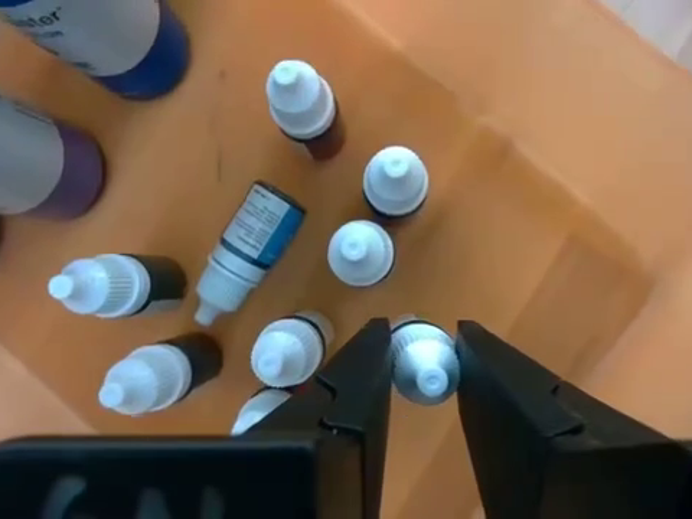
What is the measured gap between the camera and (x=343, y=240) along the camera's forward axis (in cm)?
11.2

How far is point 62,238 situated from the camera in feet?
0.554

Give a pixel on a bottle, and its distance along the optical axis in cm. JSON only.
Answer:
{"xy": [423, 358], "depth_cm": 9.2}

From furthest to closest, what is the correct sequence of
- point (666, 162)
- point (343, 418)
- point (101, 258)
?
point (666, 162) > point (101, 258) > point (343, 418)

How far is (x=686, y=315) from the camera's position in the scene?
0.148 m

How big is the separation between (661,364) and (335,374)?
0.431ft

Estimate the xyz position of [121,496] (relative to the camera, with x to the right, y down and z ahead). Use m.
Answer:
(-0.017, 0.018, 0.037)

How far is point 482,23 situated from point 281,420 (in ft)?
0.499

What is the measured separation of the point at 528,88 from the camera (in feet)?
0.512

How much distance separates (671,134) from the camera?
0.151 meters

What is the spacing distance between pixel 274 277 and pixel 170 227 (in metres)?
0.040

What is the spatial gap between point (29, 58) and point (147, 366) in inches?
4.90

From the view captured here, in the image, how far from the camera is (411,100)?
0.159 meters

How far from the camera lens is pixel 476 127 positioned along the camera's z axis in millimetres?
156

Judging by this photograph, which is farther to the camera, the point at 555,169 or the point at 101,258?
the point at 555,169

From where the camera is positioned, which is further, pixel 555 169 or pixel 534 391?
pixel 555 169

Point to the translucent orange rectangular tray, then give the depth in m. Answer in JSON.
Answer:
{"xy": [557, 188], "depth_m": 0.153}

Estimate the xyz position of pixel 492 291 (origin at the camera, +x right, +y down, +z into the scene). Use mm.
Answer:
(49, 11, 153)

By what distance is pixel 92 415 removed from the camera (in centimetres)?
16.5
